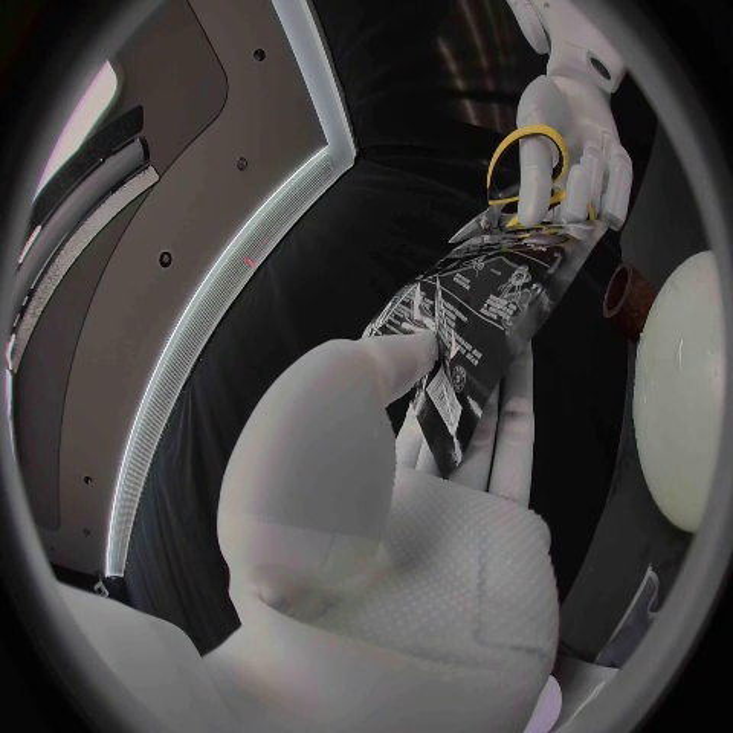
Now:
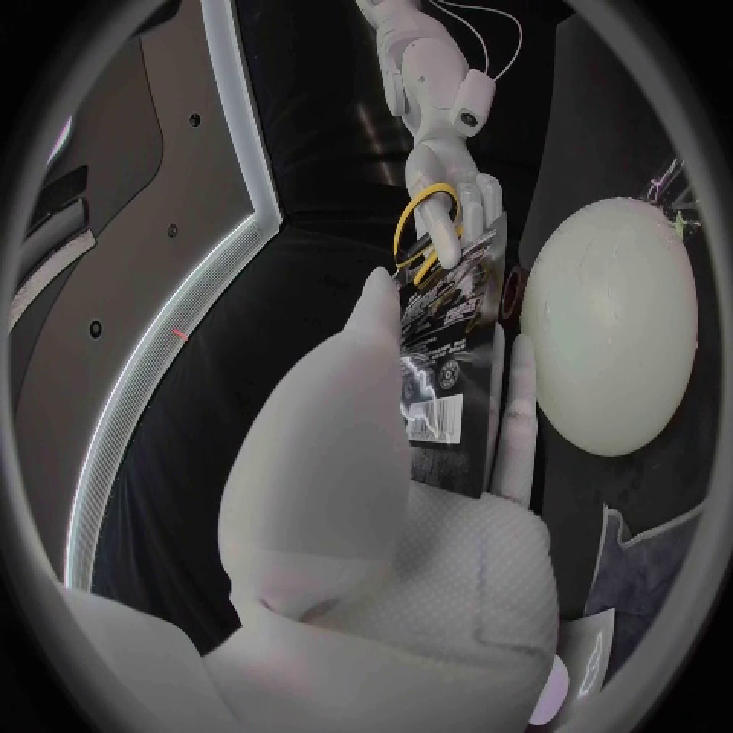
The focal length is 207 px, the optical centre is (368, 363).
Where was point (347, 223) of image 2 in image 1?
[427, 162]
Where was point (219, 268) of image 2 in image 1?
[290, 200]
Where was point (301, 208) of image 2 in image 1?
[378, 142]
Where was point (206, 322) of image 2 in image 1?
[277, 254]
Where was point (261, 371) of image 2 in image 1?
[331, 306]
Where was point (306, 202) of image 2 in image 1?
[382, 136]
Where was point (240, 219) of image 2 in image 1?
[312, 152]
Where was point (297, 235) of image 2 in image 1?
[372, 170]
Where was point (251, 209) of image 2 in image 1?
[323, 142]
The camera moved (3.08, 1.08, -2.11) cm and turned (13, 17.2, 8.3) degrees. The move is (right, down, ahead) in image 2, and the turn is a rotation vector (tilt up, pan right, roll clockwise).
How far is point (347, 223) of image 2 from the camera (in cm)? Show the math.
Match in image 1: (427, 162)
Lens distortion: too large to triangulate
Depth ≈ 116.6 cm
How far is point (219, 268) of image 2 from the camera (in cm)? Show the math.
Match in image 1: (290, 200)
Lens distortion: too large to triangulate
Depth ≈ 104.2 cm
